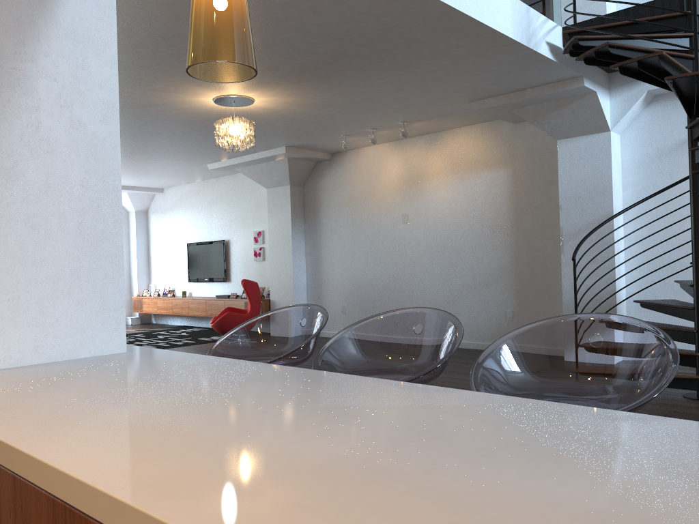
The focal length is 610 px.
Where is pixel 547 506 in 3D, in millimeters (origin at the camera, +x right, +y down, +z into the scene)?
(258, 318, 788)

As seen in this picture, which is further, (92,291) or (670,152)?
(670,152)

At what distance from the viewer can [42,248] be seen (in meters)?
2.21

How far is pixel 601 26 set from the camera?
17.0 ft

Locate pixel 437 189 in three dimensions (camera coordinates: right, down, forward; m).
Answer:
(1.23, -1.02, 8.47)

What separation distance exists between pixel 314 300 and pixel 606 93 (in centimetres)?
555

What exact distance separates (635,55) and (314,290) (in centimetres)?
651

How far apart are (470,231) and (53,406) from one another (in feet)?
23.2

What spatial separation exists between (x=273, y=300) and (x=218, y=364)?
27.7ft

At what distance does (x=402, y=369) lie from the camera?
2187 mm

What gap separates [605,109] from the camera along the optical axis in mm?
6464

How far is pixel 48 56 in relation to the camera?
7.36 feet

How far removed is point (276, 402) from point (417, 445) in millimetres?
478

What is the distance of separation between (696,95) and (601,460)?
462 centimetres

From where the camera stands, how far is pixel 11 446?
115 centimetres

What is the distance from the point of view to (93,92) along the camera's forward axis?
7.77ft

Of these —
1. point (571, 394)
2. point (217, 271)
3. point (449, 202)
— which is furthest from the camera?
point (217, 271)

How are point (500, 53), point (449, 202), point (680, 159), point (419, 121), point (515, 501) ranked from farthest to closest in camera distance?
point (449, 202) > point (419, 121) > point (680, 159) > point (500, 53) > point (515, 501)

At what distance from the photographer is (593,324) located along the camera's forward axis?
1.78m

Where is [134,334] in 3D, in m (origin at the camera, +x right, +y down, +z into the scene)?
(-4.00, 1.36, 11.29)

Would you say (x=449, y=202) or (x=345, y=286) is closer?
(x=449, y=202)

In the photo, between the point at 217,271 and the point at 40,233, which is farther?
the point at 217,271

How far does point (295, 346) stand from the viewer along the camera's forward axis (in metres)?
2.64
